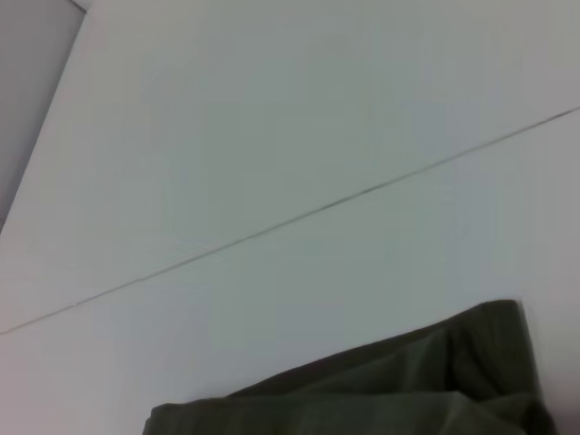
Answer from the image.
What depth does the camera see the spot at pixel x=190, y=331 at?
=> Close to 45 cm.
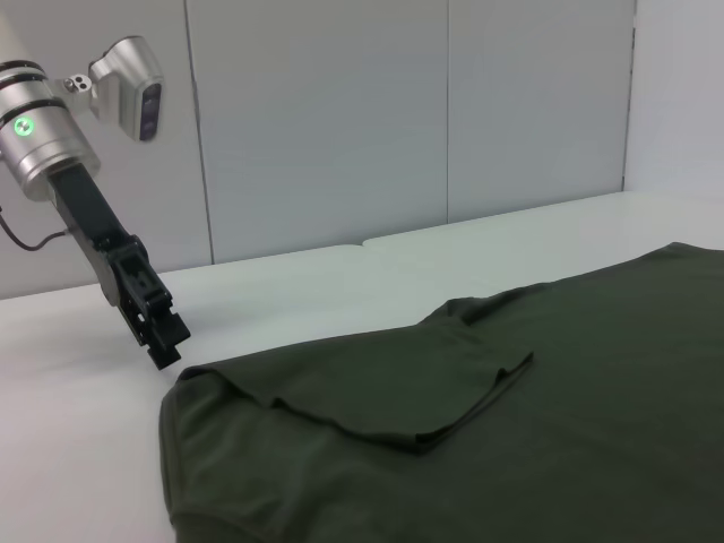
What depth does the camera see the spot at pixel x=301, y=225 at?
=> Close to 95 cm.
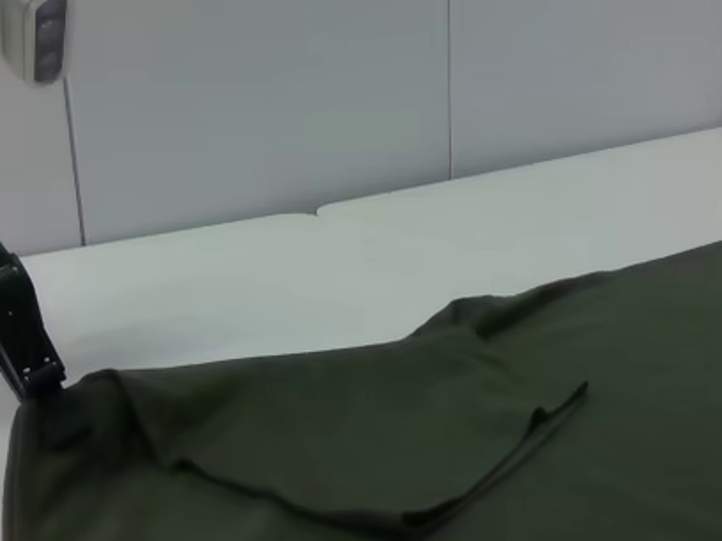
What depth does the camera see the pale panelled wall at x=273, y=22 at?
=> Close to 93 cm.
